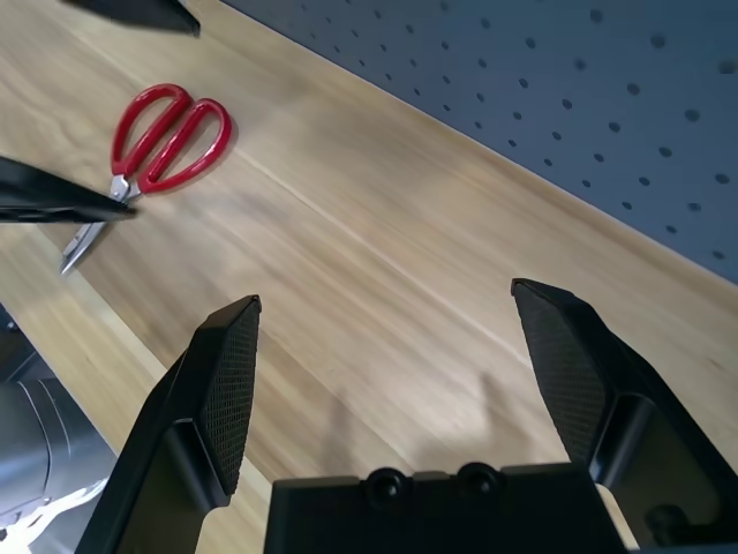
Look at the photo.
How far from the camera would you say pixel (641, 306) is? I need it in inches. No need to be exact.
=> ~10in
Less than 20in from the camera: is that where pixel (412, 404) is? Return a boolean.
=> true
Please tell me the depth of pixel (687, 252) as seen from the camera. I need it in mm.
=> ~246mm
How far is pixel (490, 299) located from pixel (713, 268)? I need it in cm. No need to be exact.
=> ~12cm
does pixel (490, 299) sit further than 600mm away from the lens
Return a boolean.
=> false
